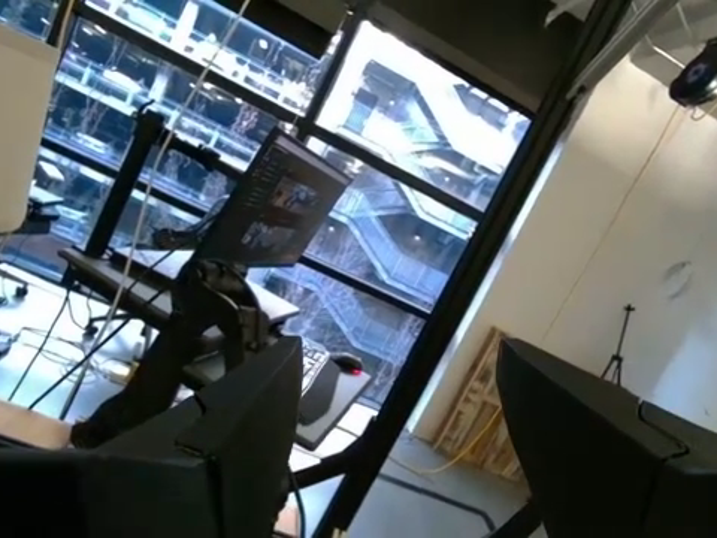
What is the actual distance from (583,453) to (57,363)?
2830 millimetres

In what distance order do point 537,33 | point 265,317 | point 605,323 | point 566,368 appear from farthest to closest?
1. point 605,323
2. point 537,33
3. point 265,317
4. point 566,368

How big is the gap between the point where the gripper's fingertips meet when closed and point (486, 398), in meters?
3.774

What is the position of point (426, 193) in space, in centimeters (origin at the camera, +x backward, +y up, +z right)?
(-355.2, 55.2, 49.5)

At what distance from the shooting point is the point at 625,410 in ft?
0.233

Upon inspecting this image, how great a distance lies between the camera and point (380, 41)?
3.293m

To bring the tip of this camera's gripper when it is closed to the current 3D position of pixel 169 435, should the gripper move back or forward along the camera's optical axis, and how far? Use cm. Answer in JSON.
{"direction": "back", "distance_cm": 4.8}

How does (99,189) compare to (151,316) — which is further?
(99,189)

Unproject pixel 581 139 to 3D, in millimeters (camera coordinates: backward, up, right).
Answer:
(-3389, 905, 1561)

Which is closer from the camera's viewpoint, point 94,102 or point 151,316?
point 151,316

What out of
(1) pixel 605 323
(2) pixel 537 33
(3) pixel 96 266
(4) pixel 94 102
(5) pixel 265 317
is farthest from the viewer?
(1) pixel 605 323

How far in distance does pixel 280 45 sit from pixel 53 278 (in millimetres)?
2137

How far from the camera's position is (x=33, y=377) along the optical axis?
2.212m

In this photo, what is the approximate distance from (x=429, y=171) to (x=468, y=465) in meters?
2.270

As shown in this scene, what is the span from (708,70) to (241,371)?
3.790 meters

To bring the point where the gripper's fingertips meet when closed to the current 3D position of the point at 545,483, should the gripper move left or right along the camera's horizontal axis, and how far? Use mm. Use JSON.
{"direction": "right", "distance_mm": 24}

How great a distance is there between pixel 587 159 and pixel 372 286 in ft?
5.803

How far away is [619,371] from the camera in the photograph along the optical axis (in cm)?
350.8

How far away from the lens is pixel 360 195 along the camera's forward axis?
3516mm

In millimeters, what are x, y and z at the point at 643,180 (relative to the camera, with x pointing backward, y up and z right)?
(-3405, 627, 2003)

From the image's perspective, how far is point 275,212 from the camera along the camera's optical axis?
1.274 metres

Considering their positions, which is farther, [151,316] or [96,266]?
[96,266]

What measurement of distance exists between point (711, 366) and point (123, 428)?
3890mm

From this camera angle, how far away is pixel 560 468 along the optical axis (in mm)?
80

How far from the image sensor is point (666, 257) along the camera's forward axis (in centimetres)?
342.3

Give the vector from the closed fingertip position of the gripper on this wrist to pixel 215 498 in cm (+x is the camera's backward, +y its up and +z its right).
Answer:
(5.1, -0.8, -2.7)

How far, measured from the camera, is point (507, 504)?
340.6 cm
